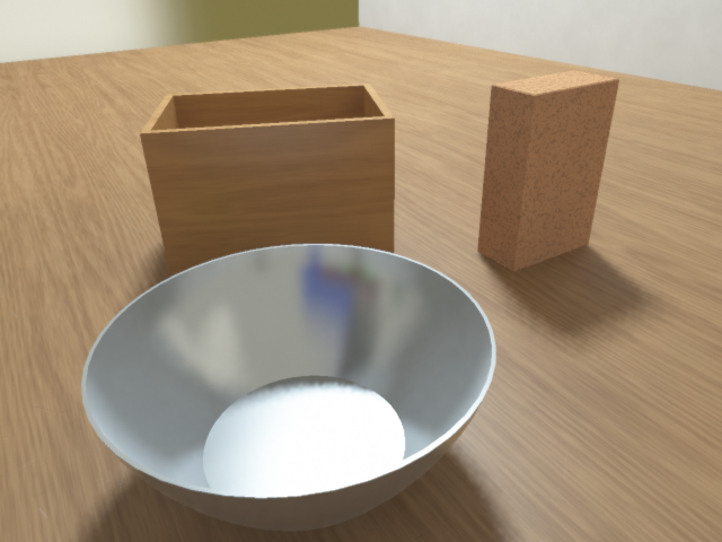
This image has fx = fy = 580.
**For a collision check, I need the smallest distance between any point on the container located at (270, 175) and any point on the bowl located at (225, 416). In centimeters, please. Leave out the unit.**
8.4

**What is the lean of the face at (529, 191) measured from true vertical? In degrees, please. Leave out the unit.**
0

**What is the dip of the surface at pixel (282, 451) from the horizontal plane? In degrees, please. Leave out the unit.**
0

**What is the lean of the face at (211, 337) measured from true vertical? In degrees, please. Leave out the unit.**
31

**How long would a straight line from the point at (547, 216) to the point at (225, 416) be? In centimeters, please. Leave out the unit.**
24.5

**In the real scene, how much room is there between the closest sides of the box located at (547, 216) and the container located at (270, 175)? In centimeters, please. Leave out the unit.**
6.2

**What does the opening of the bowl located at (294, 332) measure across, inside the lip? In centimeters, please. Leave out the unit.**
15.6

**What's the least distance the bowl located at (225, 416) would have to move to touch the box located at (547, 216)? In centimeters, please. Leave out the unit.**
12.1

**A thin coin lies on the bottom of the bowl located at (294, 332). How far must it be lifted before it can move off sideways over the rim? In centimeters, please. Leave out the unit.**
5.9

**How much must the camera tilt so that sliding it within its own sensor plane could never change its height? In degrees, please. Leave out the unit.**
61

